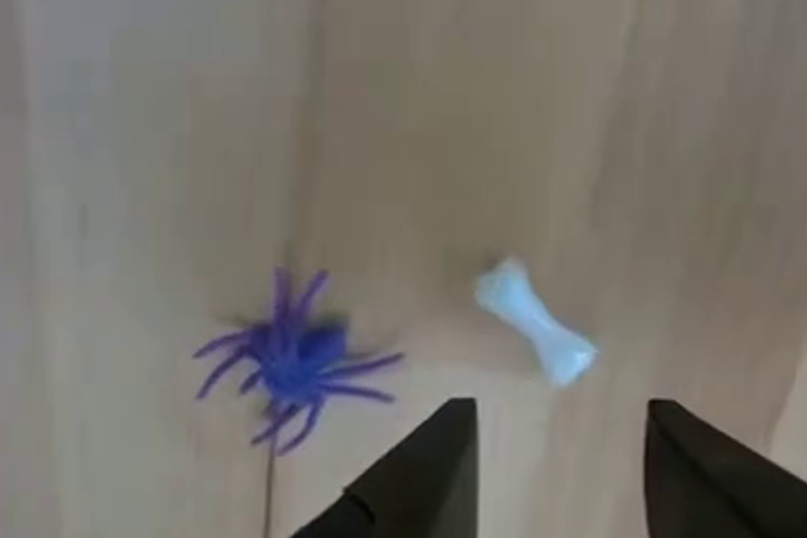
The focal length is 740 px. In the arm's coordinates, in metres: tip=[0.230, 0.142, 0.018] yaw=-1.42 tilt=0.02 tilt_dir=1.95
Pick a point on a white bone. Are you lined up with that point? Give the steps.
White bone: at (536, 324)
Spot straight below the gripper: (566, 373)
Gap right in the image ~ -0.006 m
Gap up in the image ~ 0.010 m
Image right, in the arm's axes = (cos(yaw), sin(yaw)) = (cos(-1.42), sin(-1.42)) = (0.150, -0.989)
Image up, in the arm's axes = (-sin(yaw), cos(yaw)) = (0.989, 0.150)
Move = gap right * image right + gap up * image up = -0.006 * (0.150, -0.989) + 0.010 * (0.989, 0.150) = (0.009, 0.007) m
Goal = tip + move = (0.230, 0.142) + (0.009, 0.007) = (0.239, 0.149) m
Distance to move = sqrt(0.009**2 + 0.007**2) = 0.011 m
Lined up (within 0.02 m)? 0.011 < 0.02, so yes
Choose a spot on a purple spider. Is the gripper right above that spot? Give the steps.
Purple spider: at (290, 360)
Spot straight below the gripper: (566, 373)
Gap right in the image ~ -0.048 m
Gap up in the image ~ 0.003 m
Image right, in the arm's axes = (cos(yaw), sin(yaw)) = (cos(-1.42), sin(-1.42)) = (0.150, -0.989)
Image up, in the arm's axes = (-sin(yaw), cos(yaw)) = (0.989, 0.150)
Move = gap right * image right + gap up * image up = -0.048 * (0.150, -0.989) + 0.003 * (0.989, 0.150) = (-0.004, 0.048) m
Goal = tip + move = (0.230, 0.142) + (-0.004, 0.048) = (0.226, 0.190) m
Distance to move = sqrt((-0.004)**2 + 0.048**2) = 0.048 m
Lined up (within 0.02 m)? 0.048 >= 0.02, so no
